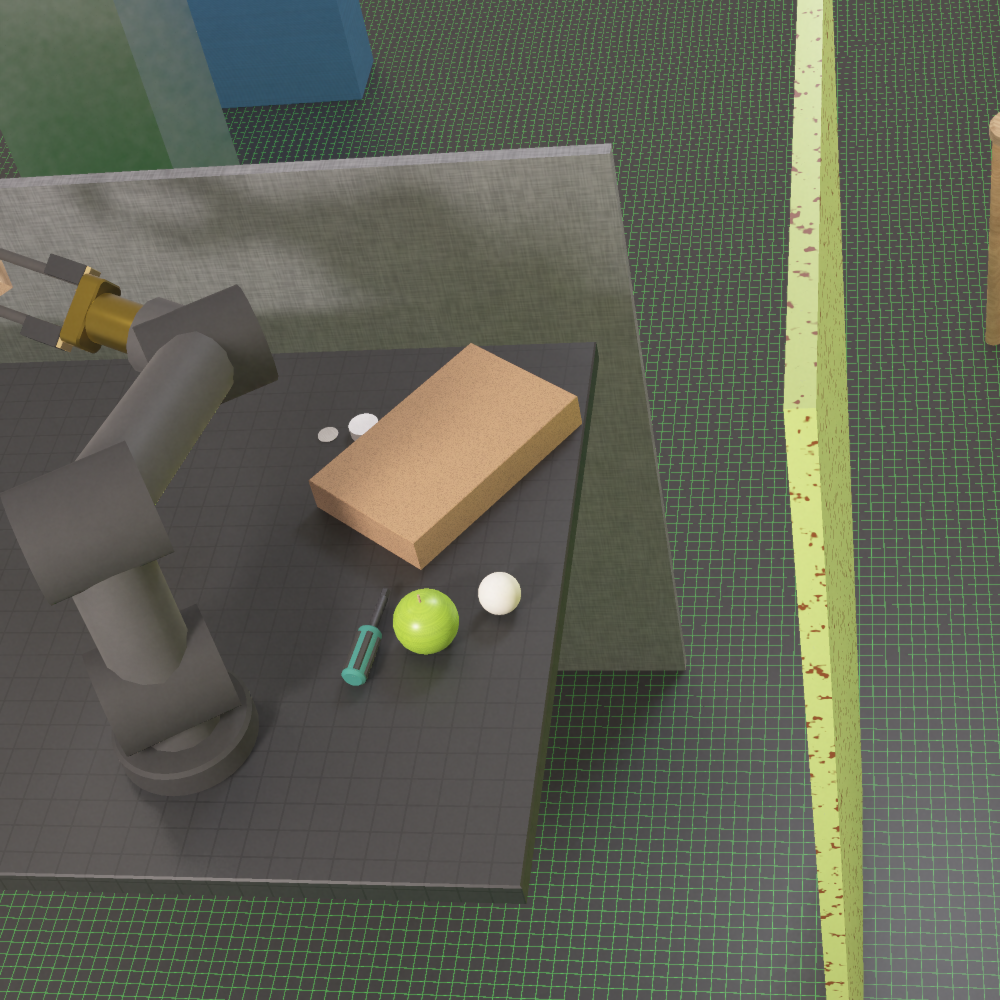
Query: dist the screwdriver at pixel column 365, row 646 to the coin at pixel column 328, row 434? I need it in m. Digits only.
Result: 0.34
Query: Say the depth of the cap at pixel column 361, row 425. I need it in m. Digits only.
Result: 2.06
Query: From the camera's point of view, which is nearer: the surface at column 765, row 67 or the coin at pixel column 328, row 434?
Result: coin at pixel column 328, row 434
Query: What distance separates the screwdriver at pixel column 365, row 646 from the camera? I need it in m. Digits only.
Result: 1.82
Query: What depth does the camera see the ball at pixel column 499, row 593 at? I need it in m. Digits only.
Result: 1.82
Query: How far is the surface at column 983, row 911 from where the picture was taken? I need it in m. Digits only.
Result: 2.52
